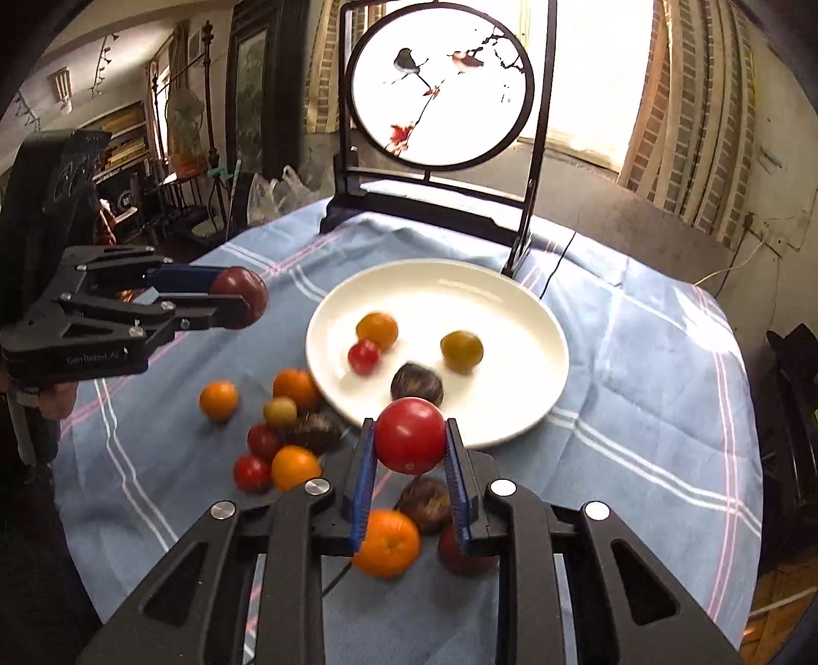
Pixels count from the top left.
| required jaw opening for the small red tomato at <410, 436> (inches) | 1 |
| estimated depth of the small red tomato at <410, 436> (inches) | 4 |
